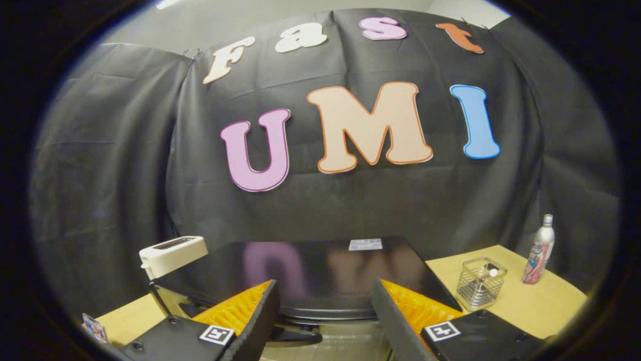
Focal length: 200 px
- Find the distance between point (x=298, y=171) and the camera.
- Approximately 64.7 centimeters.
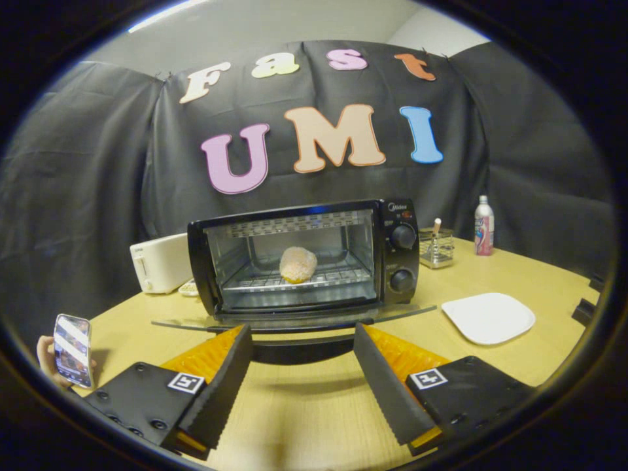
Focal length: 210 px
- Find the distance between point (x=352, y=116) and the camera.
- Approximately 72.0 centimeters.
